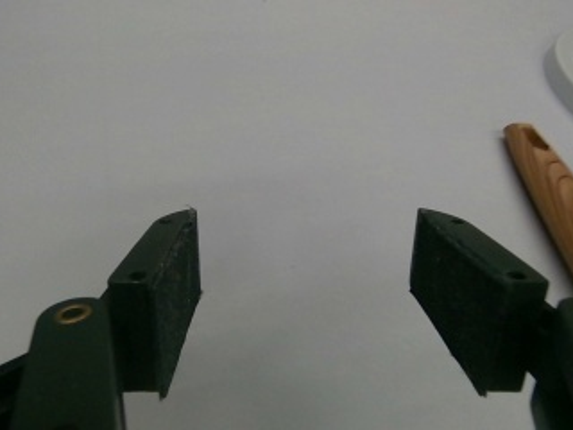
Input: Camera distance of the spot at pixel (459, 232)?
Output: 8.9 cm
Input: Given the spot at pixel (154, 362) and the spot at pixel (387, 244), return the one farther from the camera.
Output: the spot at pixel (387, 244)
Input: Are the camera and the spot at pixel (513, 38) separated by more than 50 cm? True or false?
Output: false
